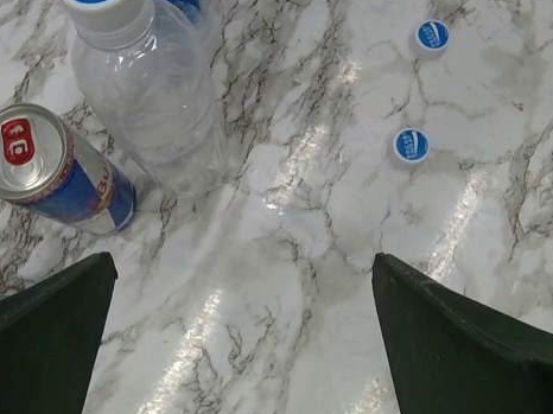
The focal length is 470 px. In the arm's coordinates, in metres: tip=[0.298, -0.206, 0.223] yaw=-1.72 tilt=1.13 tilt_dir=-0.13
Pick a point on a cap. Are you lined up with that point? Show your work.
Cap: at (108, 4)
Going straight down, the gripper lands at: (261, 299)
Offset right in the picture ~ -0.046 m
Offset up in the picture ~ 0.091 m
Picture right, in the arm's axes = (cos(yaw), sin(yaw)) = (cos(-1.72), sin(-1.72)) = (-0.149, -0.989)
Picture up, in the arm's axes = (-sin(yaw), cos(yaw)) = (0.989, -0.149)
Move = offset right * picture right + offset up * picture up = -0.046 * (-0.149, -0.989) + 0.091 * (0.989, -0.149) = (0.097, 0.032) m
Goal = tip + move = (0.298, -0.206) + (0.097, 0.032) = (0.395, -0.174) m
Length of the move = sqrt(0.097**2 + 0.032**2) = 0.102 m
Lined up (within 0.02 m)? 0.102 >= 0.02, so no
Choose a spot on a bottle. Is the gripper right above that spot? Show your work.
Bottle: at (140, 64)
Going straight down, the gripper lands at: (261, 299)
Offset right in the picture ~ -0.044 m
Offset up in the picture ~ 0.087 m
Picture right, in the arm's axes = (cos(yaw), sin(yaw)) = (cos(-1.72), sin(-1.72)) = (-0.149, -0.989)
Picture up, in the arm's axes = (-sin(yaw), cos(yaw)) = (0.989, -0.149)
Move = offset right * picture right + offset up * picture up = -0.044 * (-0.149, -0.989) + 0.087 * (0.989, -0.149) = (0.093, 0.031) m
Goal = tip + move = (0.298, -0.206) + (0.093, 0.031) = (0.391, -0.175) m
Length of the move = sqrt(0.093**2 + 0.031**2) = 0.098 m
Lined up (within 0.02 m)? 0.098 >= 0.02, so no
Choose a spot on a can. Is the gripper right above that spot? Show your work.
Can: at (29, 159)
Going straight down, the gripper lands at: (261, 299)
Offset right in the picture ~ -0.113 m
Offset up in the picture ~ 0.063 m
Picture right, in the arm's axes = (cos(yaw), sin(yaw)) = (cos(-1.72), sin(-1.72)) = (-0.149, -0.989)
Picture up, in the arm's axes = (-sin(yaw), cos(yaw)) = (0.989, -0.149)
Move = offset right * picture right + offset up * picture up = -0.113 * (-0.149, -0.989) + 0.063 * (0.989, -0.149) = (0.079, 0.102) m
Goal = tip + move = (0.298, -0.206) + (0.079, 0.102) = (0.377, -0.104) m
Length of the move = sqrt(0.079**2 + 0.102**2) = 0.129 m
Lined up (within 0.02 m)? 0.129 >= 0.02, so no
